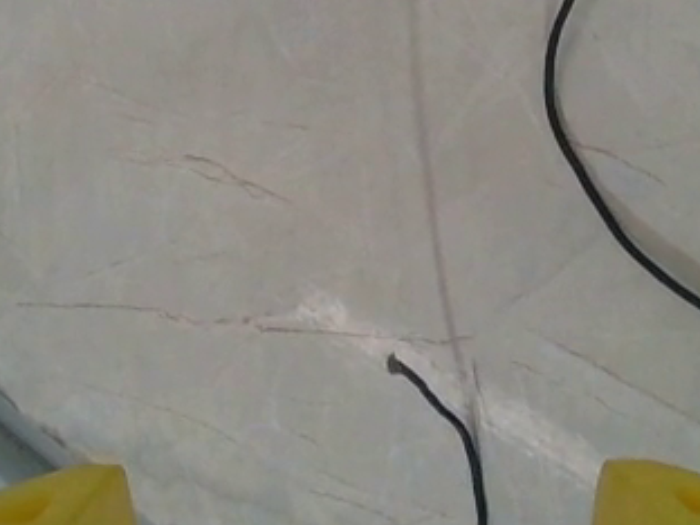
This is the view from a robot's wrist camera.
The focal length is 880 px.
The spot at pixel (458, 357) and the spot at pixel (162, 514) differ in depth, and the closer of them is the spot at pixel (458, 357).
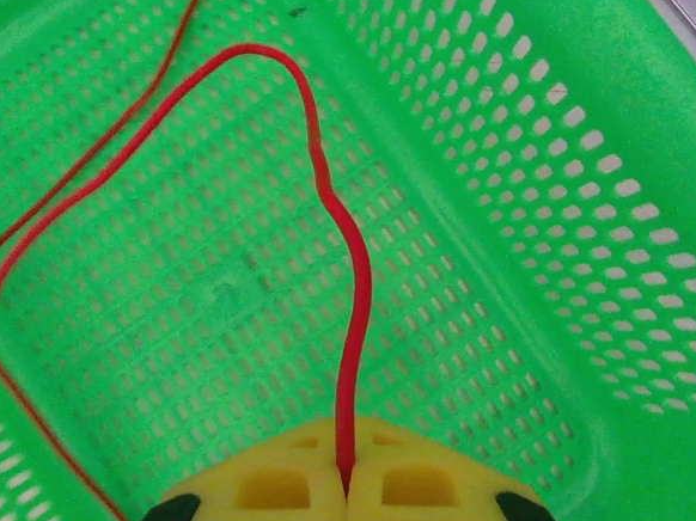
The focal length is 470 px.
The spot at pixel (365, 496) and the spot at pixel (191, 270) differ in depth, and the closer of them is the spot at pixel (365, 496).
